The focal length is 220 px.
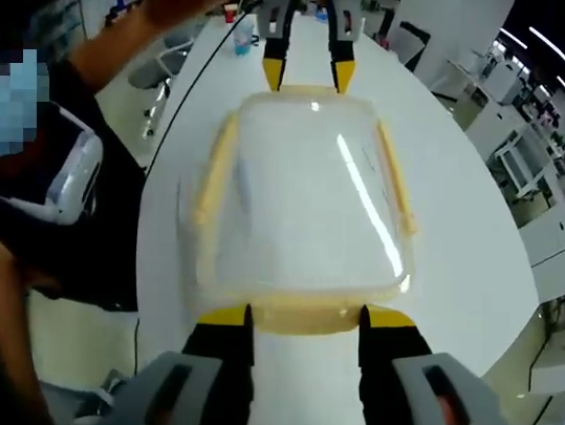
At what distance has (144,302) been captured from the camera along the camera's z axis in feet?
1.098

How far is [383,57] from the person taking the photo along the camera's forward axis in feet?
3.125

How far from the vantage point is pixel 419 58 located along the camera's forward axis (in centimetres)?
185.5

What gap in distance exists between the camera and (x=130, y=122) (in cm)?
160.6

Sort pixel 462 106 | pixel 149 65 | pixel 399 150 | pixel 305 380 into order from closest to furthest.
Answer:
1. pixel 305 380
2. pixel 399 150
3. pixel 149 65
4. pixel 462 106

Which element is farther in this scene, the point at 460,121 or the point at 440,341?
the point at 460,121

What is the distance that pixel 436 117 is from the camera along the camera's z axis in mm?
699

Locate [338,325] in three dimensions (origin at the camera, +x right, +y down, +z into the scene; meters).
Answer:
(0.030, 0.065, 0.111)

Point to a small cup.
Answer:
(232, 16)

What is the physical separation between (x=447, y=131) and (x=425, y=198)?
439mm

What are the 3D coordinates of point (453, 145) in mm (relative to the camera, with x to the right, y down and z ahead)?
(636, -256, 619)

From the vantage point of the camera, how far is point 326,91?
0.690ft

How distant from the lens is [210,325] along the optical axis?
0.269 feet

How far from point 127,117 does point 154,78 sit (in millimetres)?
824

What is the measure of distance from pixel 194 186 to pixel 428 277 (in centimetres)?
55.1

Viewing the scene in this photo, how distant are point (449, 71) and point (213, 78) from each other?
276.6 cm

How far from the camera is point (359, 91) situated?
0.694 metres

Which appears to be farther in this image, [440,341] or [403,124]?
[403,124]
